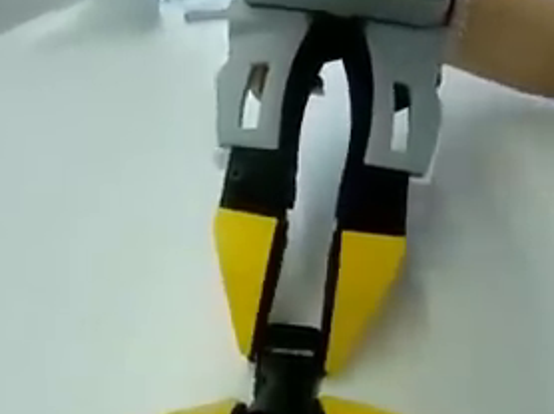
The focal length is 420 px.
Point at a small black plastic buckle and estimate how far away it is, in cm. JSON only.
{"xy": [289, 365], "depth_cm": 12.9}
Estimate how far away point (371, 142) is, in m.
0.14
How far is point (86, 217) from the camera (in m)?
0.21
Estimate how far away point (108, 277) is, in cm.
17.7
